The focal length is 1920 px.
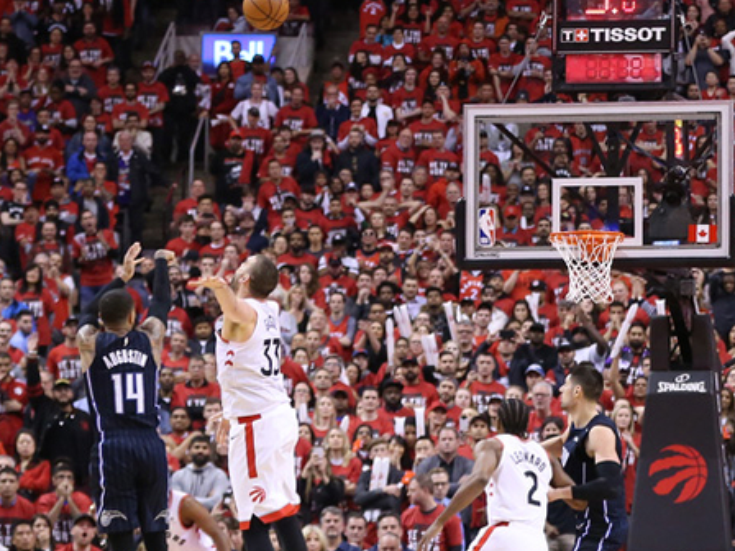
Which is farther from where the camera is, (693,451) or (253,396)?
(693,451)

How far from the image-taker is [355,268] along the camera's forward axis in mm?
21178

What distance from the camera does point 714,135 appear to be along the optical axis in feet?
46.1

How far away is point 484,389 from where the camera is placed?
60.7 feet

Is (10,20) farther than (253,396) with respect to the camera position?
Yes

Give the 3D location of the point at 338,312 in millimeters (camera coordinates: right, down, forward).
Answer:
(-301, 388, 20167)

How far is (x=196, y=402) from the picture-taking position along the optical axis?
19.0 meters

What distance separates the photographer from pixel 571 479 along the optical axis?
12.0 m

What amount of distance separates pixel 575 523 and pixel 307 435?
2.91 meters

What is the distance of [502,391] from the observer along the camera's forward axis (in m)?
18.6

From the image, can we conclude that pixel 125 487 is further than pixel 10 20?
No

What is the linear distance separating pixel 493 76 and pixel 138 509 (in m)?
13.2

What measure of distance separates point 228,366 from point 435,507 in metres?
6.22

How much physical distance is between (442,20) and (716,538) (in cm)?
1210

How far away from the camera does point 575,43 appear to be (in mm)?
14174

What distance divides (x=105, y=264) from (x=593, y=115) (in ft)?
31.4

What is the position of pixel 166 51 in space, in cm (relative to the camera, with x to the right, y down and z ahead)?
(-284, -316, 2712)

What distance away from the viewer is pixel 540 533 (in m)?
11.6

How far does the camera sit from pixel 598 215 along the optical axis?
16510 mm

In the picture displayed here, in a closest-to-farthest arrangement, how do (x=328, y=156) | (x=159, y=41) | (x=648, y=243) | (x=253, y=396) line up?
(x=253, y=396)
(x=648, y=243)
(x=328, y=156)
(x=159, y=41)

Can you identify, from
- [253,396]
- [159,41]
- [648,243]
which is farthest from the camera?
[159,41]

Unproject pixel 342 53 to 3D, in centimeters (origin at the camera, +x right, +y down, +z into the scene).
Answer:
(-36, -317, 2749)

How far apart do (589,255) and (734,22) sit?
11.5 metres
